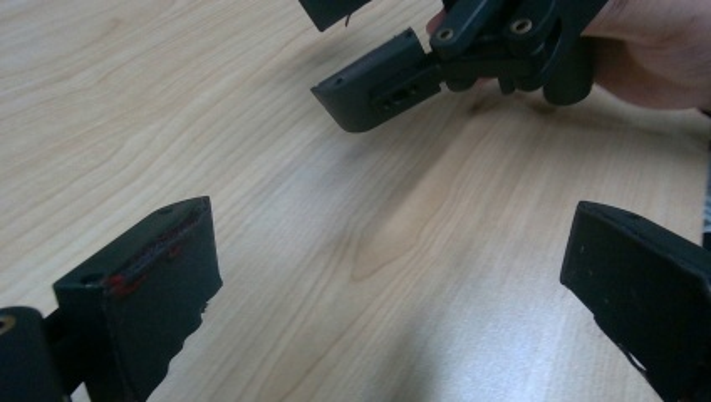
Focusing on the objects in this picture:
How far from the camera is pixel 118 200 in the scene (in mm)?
159

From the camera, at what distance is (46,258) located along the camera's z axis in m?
0.141

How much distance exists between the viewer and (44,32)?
22.0cm

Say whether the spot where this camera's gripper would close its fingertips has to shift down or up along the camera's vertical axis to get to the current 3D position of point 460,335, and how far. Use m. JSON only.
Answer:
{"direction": "down", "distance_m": 0.044}

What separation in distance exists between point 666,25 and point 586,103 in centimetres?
10.7

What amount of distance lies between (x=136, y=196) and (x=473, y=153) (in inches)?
6.58

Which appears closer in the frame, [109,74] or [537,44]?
[537,44]

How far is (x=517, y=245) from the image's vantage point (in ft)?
0.546

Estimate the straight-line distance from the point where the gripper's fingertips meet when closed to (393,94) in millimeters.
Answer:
46

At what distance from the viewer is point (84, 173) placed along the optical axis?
0.542 ft

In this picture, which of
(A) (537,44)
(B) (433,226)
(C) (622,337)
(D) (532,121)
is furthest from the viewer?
(D) (532,121)

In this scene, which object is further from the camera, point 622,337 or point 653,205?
point 653,205

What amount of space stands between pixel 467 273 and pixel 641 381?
0.241ft

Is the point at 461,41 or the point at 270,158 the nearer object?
the point at 461,41

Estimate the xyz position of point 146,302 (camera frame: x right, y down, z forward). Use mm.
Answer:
(-36, 18, 63)

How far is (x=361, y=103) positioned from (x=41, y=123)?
167 mm

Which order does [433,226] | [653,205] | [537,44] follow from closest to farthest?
[537,44]
[433,226]
[653,205]

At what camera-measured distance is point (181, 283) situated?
73 millimetres

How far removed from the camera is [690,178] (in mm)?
202

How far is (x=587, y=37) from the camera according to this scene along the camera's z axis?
0.169m

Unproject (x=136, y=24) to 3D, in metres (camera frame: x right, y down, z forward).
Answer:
(-0.142, -0.115, 0.234)

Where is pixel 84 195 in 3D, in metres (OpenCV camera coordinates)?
(-0.119, -0.003, 0.158)

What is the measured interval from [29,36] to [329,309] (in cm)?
24.4

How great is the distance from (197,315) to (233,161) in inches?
4.40

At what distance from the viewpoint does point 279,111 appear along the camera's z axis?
201 mm

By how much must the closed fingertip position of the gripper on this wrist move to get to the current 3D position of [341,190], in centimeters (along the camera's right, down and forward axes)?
(-1.7, -1.3, 6.1)

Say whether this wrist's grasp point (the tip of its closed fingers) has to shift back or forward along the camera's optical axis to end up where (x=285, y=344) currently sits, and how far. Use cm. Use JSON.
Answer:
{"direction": "forward", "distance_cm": 1.8}
